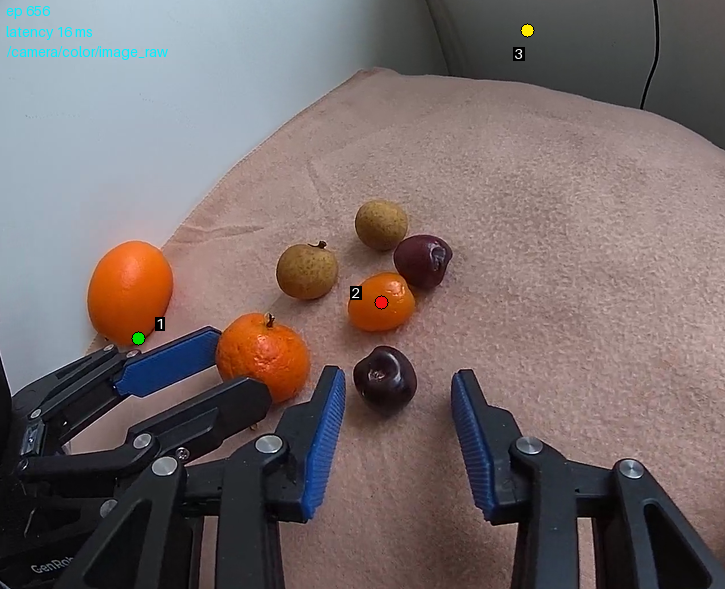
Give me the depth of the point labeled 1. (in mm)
216mm
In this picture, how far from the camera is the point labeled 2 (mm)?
141mm
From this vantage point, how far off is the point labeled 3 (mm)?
266mm
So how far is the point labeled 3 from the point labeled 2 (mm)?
350mm
